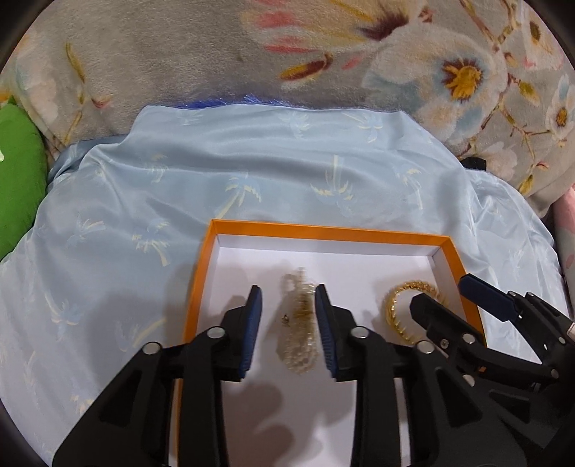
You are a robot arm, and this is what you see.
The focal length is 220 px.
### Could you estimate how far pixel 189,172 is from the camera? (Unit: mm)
191 mm

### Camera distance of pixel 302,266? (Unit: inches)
6.5 in

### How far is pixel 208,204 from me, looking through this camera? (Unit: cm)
18.2 cm

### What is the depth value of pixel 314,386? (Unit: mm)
113 mm

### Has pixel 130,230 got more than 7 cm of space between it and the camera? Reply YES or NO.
YES

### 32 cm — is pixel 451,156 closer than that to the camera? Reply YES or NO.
YES

